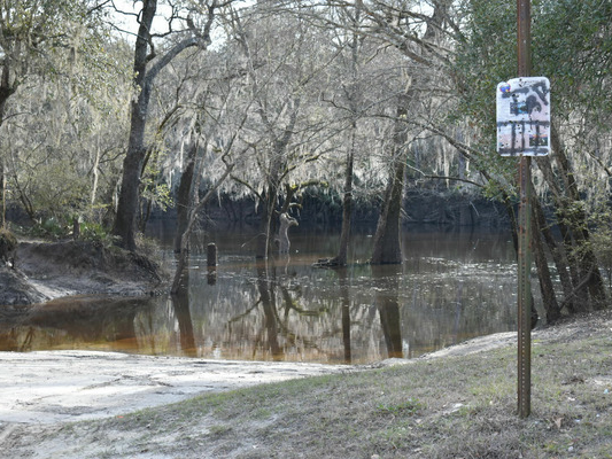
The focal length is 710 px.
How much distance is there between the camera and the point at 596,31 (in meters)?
6.95

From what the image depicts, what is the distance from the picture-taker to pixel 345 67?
53.5ft

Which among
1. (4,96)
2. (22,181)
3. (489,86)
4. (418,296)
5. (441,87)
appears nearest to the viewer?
(489,86)

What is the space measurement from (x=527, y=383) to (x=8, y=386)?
19.3ft

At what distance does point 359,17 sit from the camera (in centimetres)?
1459

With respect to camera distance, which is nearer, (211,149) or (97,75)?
(97,75)

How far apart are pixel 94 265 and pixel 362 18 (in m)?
11.9

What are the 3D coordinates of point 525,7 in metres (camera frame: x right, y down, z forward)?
(1.37, -1.39, 4.48)

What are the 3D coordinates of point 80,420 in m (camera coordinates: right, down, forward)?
(-2.03, 1.72, 6.44)

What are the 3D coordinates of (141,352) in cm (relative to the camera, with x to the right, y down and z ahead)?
(-310, 233, 1347)

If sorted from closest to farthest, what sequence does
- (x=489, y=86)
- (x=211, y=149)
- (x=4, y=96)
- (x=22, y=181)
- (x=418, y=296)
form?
(x=489, y=86)
(x=4, y=96)
(x=418, y=296)
(x=22, y=181)
(x=211, y=149)

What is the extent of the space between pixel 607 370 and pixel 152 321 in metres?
12.6

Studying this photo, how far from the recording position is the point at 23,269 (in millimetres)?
20322

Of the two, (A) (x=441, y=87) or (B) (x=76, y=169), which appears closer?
(A) (x=441, y=87)

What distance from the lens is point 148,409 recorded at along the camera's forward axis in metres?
6.69

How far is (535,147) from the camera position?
173 inches

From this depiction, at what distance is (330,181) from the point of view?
3075 cm

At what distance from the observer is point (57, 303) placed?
18573mm

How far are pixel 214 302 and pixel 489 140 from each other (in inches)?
473

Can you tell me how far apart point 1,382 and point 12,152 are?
16519 millimetres

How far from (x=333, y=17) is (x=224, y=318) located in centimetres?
755

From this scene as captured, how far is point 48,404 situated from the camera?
7.13 meters

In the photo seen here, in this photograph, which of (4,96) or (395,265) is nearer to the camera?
(4,96)
